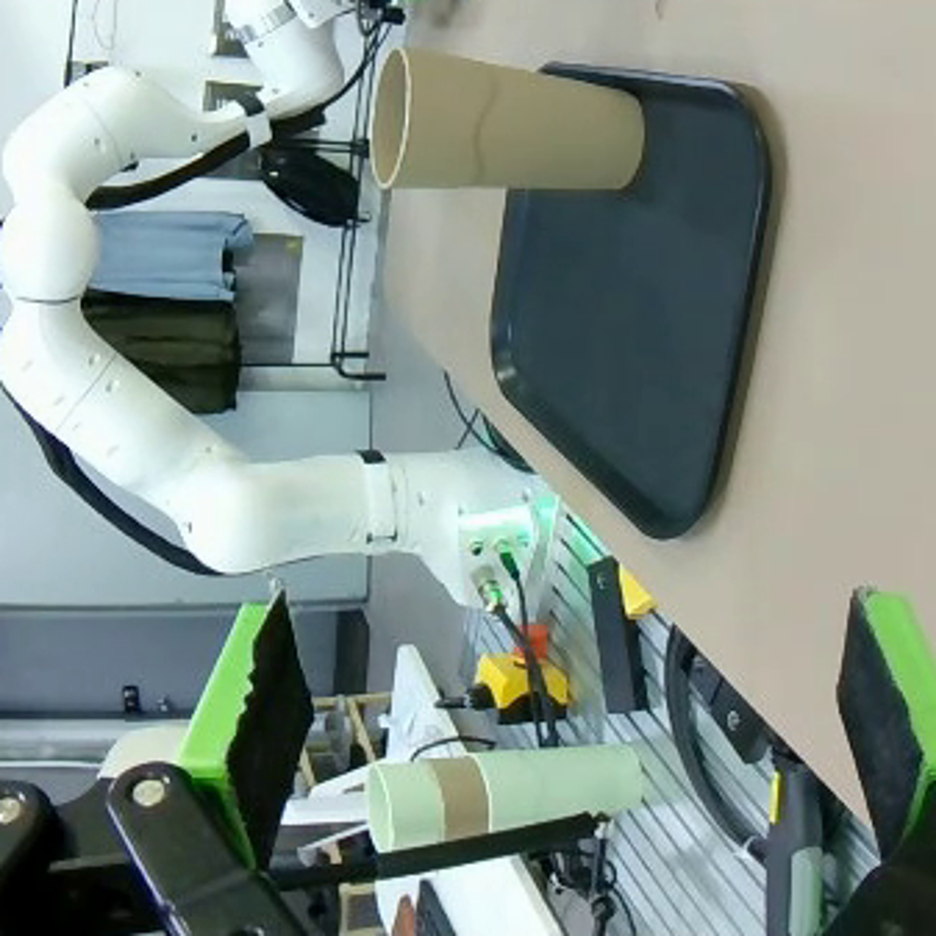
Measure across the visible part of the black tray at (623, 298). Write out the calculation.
Real span ≈ 26.4 cm
Edge pixels: (597, 487), (656, 77)
Span in the image = √((656 - 597)² + (487 - 77)²) = 414 px
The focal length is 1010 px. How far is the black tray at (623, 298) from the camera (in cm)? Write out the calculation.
Distance = focal length · real span / span in the image = 1010 · 26.4 / 414 = 64.4 cm
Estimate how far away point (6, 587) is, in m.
4.173
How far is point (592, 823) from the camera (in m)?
0.800
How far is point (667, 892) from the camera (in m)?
0.837
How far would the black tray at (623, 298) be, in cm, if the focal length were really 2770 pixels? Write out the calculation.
Distance = focal length · real span / span in the image = 2770 · 26.4 / 414 = 176.6 cm
